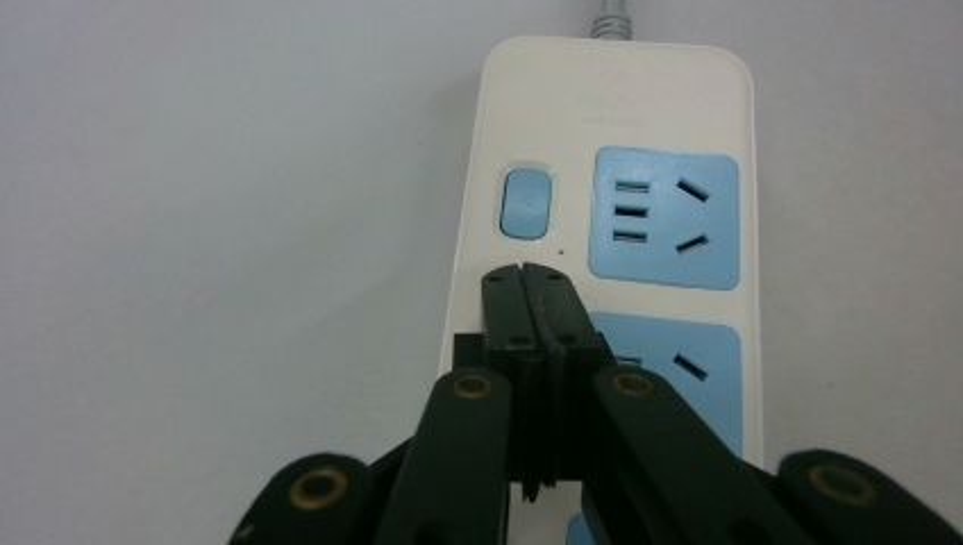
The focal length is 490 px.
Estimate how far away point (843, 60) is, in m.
0.158
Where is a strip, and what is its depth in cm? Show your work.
Pixel: (612, 137)
Edges: (462, 217), (756, 259)
Span in pixels = √((756 - 462)² + (259 - 217)²) = 297 px
Actual span ≈ 6.9 cm
Distance from the camera = focal length × actual span / span in pixels = 490 × 6.9 / 297 = 11.4 cm
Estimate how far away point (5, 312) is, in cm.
15.2
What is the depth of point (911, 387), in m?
0.130
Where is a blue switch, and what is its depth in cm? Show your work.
Pixel: (525, 203)
Edges: (501, 201), (549, 206)
Span in pixels = √((549 - 501)² + (206 - 201)²) = 48 px
Actual span ≈ 1.2 cm
Distance from the camera = focal length × actual span / span in pixels = 490 × 1.2 / 48 = 12.2 cm
